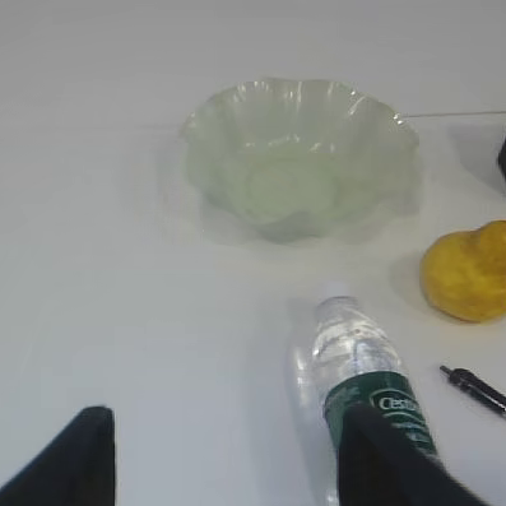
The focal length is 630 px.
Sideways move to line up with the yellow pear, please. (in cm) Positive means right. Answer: +18.4
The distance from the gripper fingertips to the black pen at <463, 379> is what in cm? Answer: 38.2
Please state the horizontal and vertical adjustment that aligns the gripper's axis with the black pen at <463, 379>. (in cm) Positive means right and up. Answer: [+17.5, -15.5]
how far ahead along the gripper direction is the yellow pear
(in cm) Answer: 33.8
